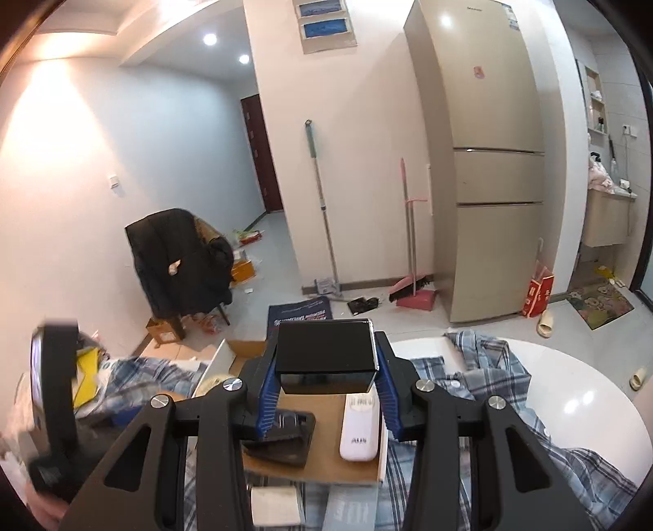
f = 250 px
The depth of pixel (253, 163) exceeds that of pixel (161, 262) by 266 centimeters.
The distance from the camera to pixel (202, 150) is 251 centimeters.
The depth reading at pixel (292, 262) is 240 centimeters.
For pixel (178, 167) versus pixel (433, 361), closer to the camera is pixel (433, 361).
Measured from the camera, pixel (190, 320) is 181 centimeters away.
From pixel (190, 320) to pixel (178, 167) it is 158 centimeters.
